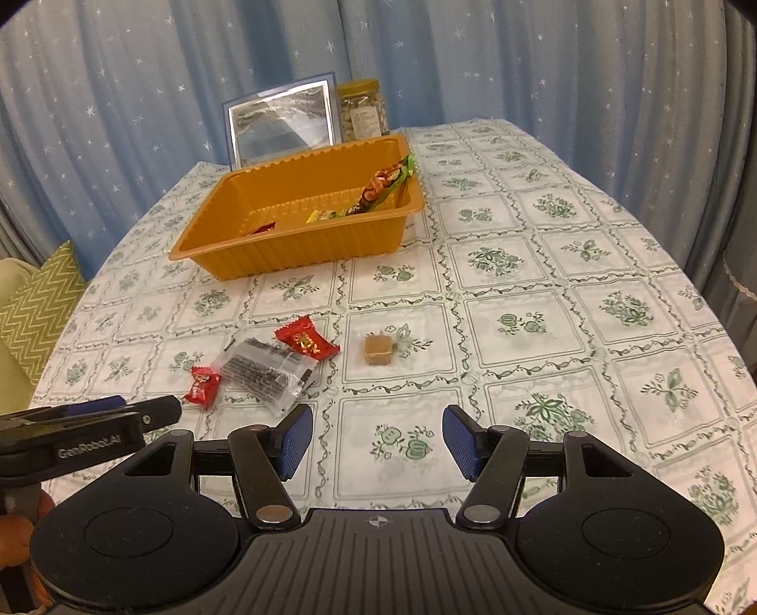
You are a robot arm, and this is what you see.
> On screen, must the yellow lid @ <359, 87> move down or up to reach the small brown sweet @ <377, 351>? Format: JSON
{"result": "down"}
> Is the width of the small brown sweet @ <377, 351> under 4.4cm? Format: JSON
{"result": true}
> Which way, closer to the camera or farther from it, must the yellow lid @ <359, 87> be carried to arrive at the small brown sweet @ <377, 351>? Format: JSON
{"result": "closer"}
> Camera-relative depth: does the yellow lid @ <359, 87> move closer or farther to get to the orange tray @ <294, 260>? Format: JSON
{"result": "closer"}
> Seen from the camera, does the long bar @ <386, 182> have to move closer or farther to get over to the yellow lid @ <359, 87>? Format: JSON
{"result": "farther"}
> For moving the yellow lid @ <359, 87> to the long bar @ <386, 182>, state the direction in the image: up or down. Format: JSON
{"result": "down"}
